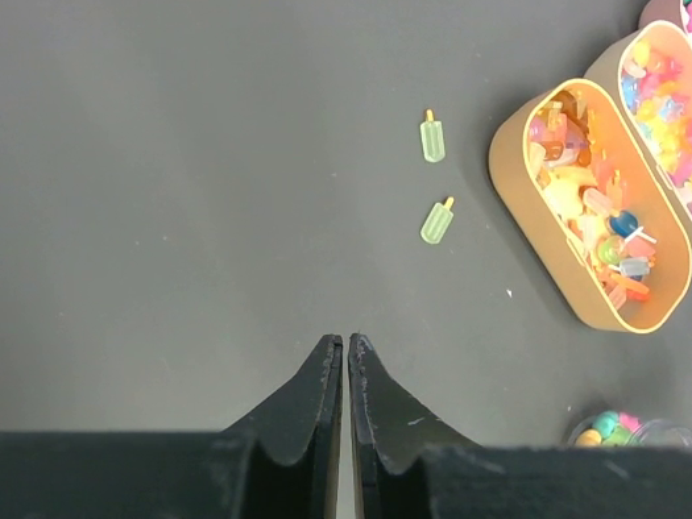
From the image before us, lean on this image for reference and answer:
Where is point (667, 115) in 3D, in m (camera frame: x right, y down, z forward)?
(0.273, -0.122, 0.440)

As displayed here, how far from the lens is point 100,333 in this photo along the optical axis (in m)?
0.267

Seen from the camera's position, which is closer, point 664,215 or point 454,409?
point 454,409

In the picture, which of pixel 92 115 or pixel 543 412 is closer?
pixel 92 115

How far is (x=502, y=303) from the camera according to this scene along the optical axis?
1.235 ft

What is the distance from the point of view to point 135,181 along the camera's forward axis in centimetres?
28.0

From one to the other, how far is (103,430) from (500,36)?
377 mm

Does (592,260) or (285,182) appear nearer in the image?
(285,182)

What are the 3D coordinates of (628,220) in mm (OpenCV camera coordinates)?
(227, -31, 415)

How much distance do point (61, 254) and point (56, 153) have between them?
53 mm

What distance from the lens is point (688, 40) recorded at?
1.361ft

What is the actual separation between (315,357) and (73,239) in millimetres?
199

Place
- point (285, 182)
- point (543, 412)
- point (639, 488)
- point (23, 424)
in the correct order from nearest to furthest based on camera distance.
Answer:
1. point (639, 488)
2. point (23, 424)
3. point (285, 182)
4. point (543, 412)

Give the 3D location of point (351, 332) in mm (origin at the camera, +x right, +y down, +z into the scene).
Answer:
(3, 46, 325)

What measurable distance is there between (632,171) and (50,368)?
0.413 metres

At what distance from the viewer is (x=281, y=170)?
0.315 metres

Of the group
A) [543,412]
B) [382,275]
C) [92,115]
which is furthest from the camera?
[543,412]

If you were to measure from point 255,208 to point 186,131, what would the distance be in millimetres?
58

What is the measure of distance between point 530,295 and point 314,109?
20.9 cm

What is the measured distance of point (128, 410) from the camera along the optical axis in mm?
269

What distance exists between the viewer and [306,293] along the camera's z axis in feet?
1.034

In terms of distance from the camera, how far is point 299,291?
31.4 cm

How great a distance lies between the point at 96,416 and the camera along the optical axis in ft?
0.861
